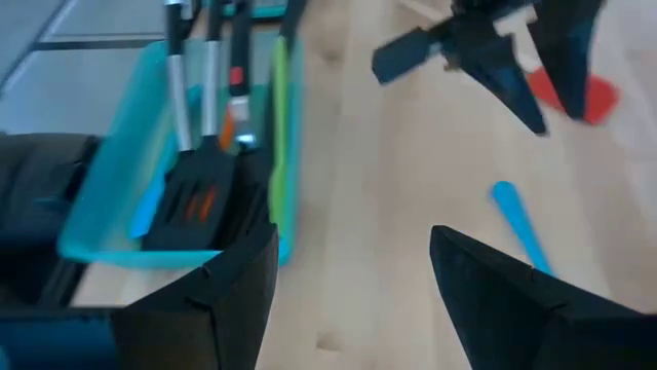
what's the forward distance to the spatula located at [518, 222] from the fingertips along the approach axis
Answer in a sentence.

Ignoring sideways offset, the spatula located at [518, 222] is ahead of the fingertips along the gripper's pointing direction by 17.5 cm.

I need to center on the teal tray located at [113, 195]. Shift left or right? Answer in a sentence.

For alignment with the teal tray located at [113, 195], the direction of travel is left.

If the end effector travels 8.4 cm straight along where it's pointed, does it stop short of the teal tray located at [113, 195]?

Yes.

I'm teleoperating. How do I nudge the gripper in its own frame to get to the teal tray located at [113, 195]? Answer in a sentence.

Move the gripper 22.2 cm left, 7.0 cm down and 20.6 cm forward.

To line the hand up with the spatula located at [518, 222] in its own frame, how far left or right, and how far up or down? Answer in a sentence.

It's 16.4 cm right and 8.3 cm down in the gripper's frame.

